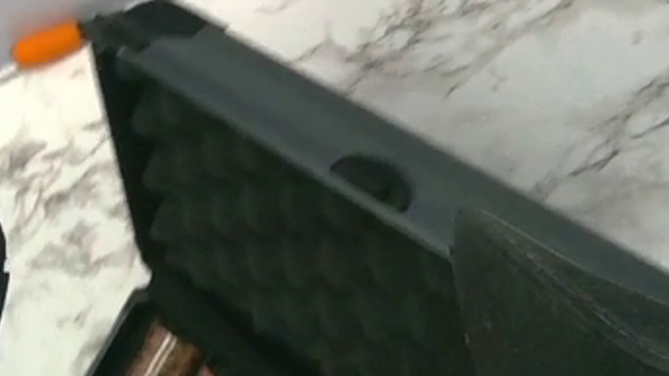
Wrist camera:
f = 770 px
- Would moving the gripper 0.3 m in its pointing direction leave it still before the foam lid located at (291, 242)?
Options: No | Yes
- No
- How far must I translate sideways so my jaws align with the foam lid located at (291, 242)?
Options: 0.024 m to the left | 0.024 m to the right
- 0.024 m to the right
